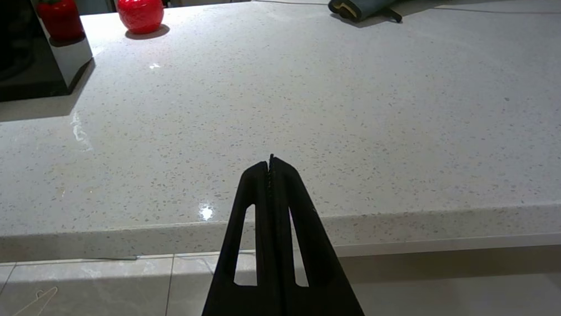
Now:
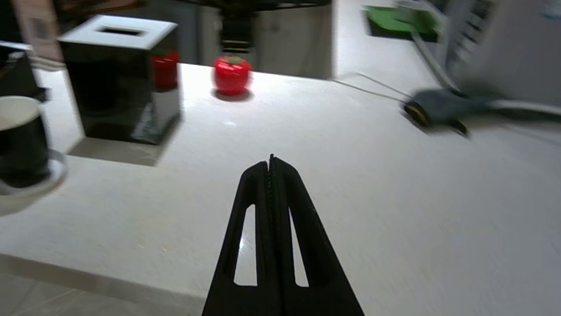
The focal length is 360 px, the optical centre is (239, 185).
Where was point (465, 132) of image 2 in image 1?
[400, 19]
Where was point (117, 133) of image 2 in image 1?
[17, 93]
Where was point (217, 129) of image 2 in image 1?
[135, 66]
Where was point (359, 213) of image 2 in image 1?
[305, 111]
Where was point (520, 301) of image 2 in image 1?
[484, 154]
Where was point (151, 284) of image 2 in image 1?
[81, 230]
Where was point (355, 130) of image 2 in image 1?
[286, 38]
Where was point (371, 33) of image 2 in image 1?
out of view
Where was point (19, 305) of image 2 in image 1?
out of view
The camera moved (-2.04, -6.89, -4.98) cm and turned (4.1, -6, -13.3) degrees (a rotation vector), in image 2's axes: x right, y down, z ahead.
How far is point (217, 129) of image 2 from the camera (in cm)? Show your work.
Match in image 1: (135, 66)
Lens distortion: small
With the camera's turn undone = (135, 66) rotated by (-4.1, 6, 13.3) degrees = (202, 80)
Shift in y = 80 - 129 = -49 px
Pixels from centre = 80 - 185 = -105 px
Depth = (focal length · move down - pixels from centre · move ahead) / shift = (360 · (-6.89) - (-105) · (-4.98)) / (-49) = (-2480.4 - 522.9) / (-49) = -3003.3 / (-49) = 61.3 cm
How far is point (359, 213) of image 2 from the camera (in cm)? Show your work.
Match in image 1: (305, 111)
Lens distortion: small
With the camera's turn undone = (305, 111) rotated by (-4.1, 6, 13.3) degrees = (356, 157)
Shift in y = 157 - 213 = -56 px
Pixels from centre = 157 - 185 = -28 px
Depth = (focal length · move down - pixels from centre · move ahead) / shift = (360 · (-6.89) - (-28) · (-4.98)) / (-56) = (-2480.4 - 139.44) / (-56) = -2619.84 / (-56) = 46.8 cm
